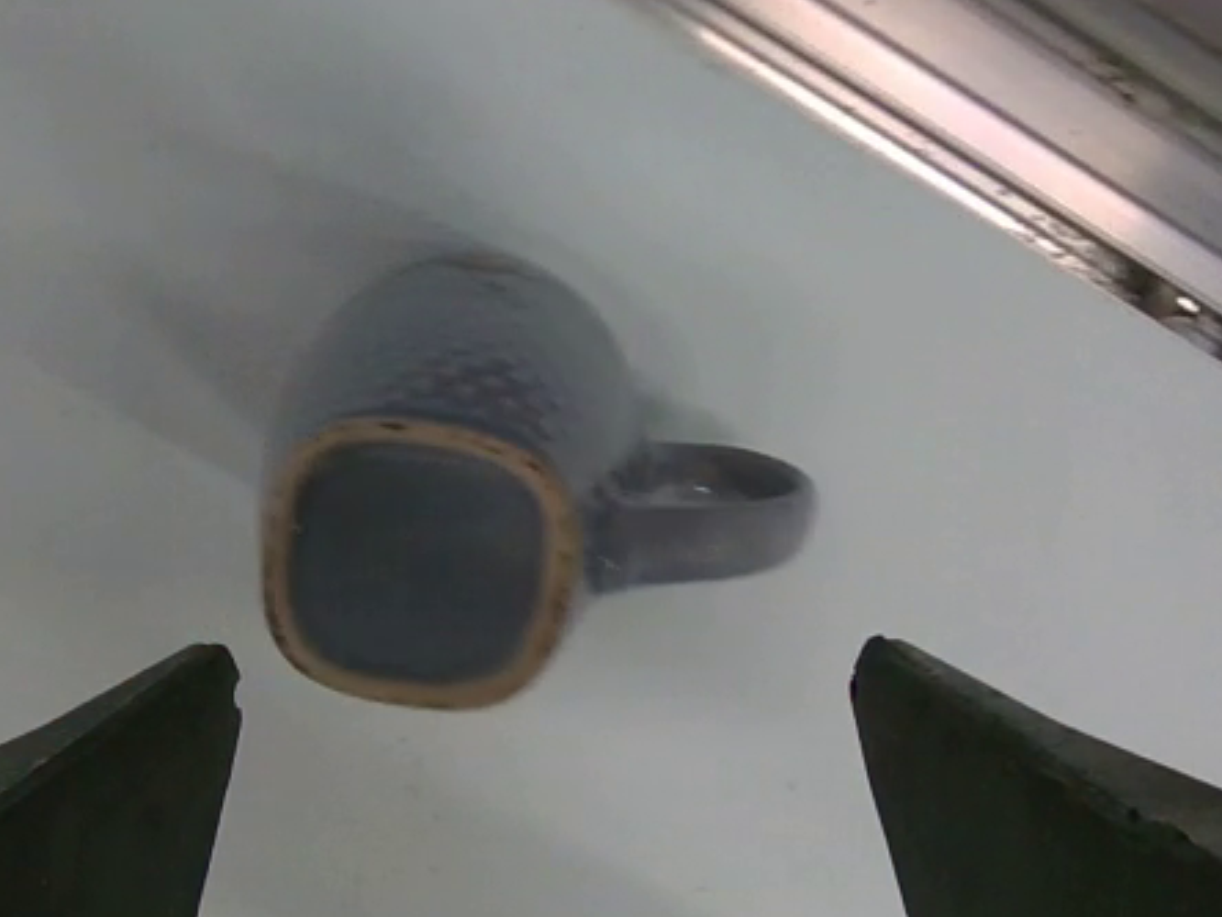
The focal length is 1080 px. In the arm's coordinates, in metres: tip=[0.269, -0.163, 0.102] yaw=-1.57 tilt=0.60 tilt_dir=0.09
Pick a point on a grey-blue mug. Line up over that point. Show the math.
Grey-blue mug: at (469, 480)
Going straight down, the gripper lands at: (543, 665)
Offset right in the image ~ -0.010 m
Offset up in the image ~ 0.026 m
Image right, in the arm's axes = (cos(yaw), sin(yaw)) = (cos(-1.57), sin(-1.57)) = (0.001, -1.000)
Image up, in the arm's axes = (-sin(yaw), cos(yaw)) = (1.000, 0.001)
Move = offset right * image right + offset up * image up = -0.010 * (0.001, -1.000) + 0.026 * (1.000, 0.001) = (0.026, 0.010) m
New position = tip + move = (0.269, -0.163) + (0.026, 0.010) = (0.295, -0.153) m
Distance to move = sqrt(0.026**2 + 0.010**2) = 0.028 m
Lined up already (within 0.02 m)? 0.028 >= 0.02, so no
